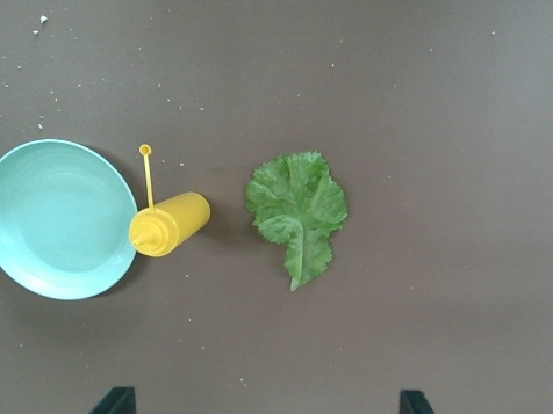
How wide must the gripper open to fit around the leaf @ column 294, row 200?

10.9cm

